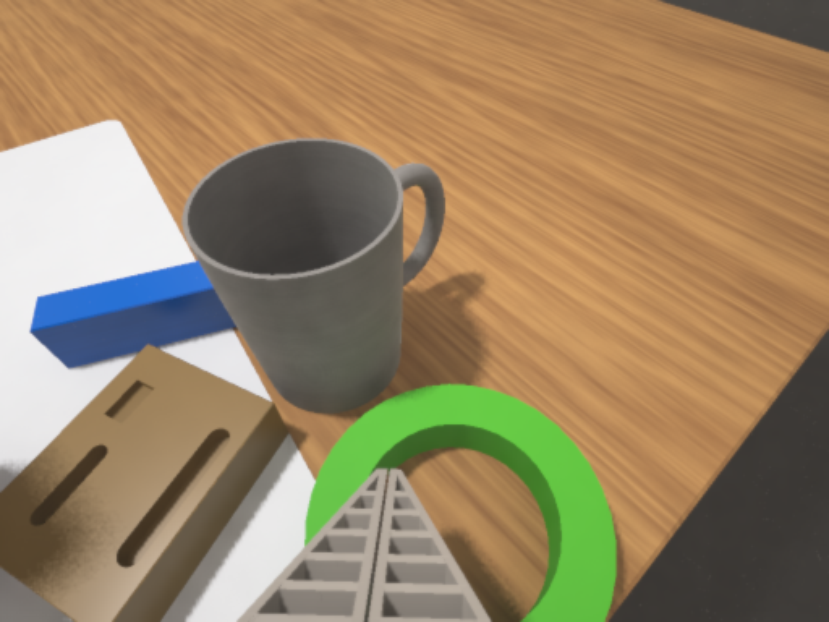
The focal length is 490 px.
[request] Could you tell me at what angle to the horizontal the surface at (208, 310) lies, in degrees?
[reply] 90
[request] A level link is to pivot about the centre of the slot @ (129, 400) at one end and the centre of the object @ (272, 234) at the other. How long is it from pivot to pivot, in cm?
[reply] 9.0
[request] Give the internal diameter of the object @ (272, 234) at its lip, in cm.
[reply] 7.6
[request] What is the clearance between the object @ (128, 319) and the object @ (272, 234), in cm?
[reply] 1.5
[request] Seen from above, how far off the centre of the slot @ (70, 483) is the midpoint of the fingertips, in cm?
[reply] 12.5
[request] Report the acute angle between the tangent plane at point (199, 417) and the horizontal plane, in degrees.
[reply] 0
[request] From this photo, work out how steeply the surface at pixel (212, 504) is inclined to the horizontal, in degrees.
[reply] 90
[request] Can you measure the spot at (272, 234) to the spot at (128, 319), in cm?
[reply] 8.6
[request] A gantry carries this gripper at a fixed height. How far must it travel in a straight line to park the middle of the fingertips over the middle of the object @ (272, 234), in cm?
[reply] 9.5
